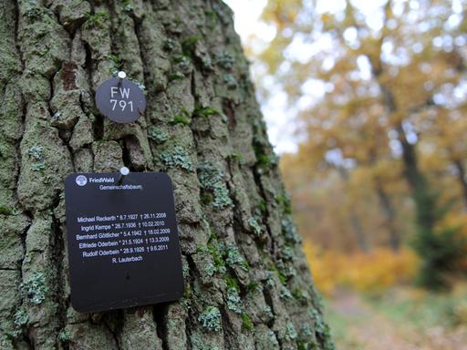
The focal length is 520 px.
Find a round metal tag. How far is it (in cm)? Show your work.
Pixel: (120, 100)
Endpoints: (97, 90), (143, 110)
Size in pixels = √((143 − 97)² + (110 − 90)²) = 50 px
Actual size ≈ 4.0 cm
Depth = focal length × actual size ÷ size in pixels = 520 × 4.0 ÷ 50 = 41.6 cm
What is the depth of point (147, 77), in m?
0.43
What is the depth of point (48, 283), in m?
0.39
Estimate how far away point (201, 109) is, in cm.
43.8
